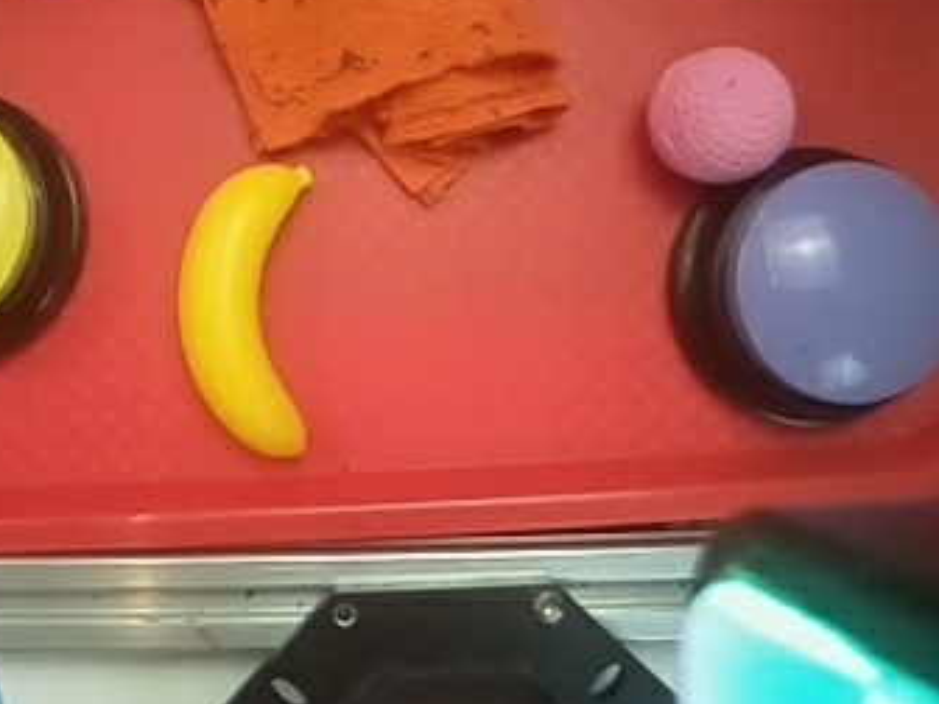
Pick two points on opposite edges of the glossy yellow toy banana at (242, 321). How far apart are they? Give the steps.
Actual size ≈ 8.0 cm
Edges: (240, 439), (246, 168)
Size in the image = sqrt((246 - 240)^2 + (439 - 168)^2) = 271 px
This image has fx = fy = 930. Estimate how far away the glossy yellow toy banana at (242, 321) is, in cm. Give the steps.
Depth = focal length * actual size / size in the image = 930 * 8.0 / 271 = 27.5 cm
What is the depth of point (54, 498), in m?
0.28
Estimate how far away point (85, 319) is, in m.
0.28
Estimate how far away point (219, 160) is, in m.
0.29
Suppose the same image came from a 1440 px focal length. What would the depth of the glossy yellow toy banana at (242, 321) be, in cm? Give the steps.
Depth = focal length * actual size / size in the image = 1440 * 8.0 / 271 = 42.5 cm
